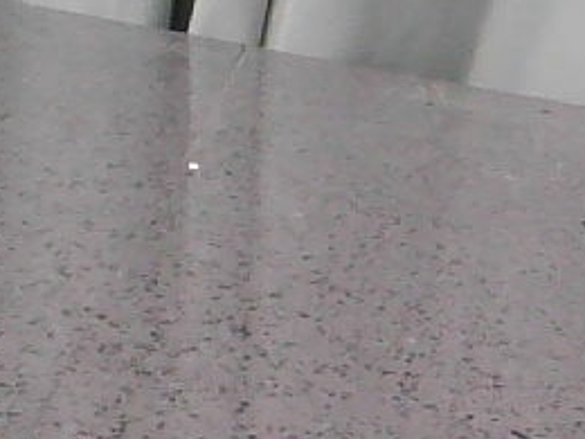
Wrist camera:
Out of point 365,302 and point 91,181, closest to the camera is point 365,302.
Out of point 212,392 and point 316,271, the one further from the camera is point 316,271.
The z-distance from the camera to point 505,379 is 12.7in.
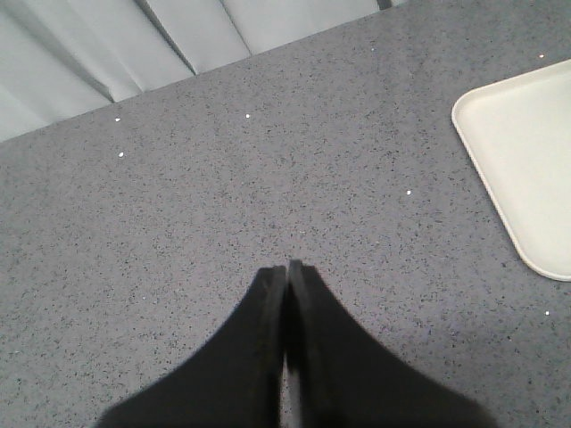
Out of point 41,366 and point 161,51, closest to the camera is point 41,366.
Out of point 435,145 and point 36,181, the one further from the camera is point 36,181.
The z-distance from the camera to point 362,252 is 16.5in.
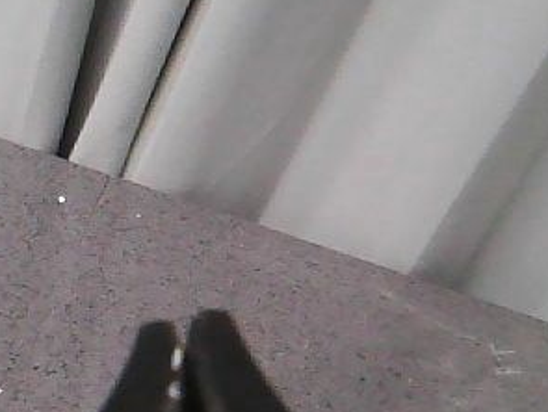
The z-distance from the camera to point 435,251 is 28.5in.
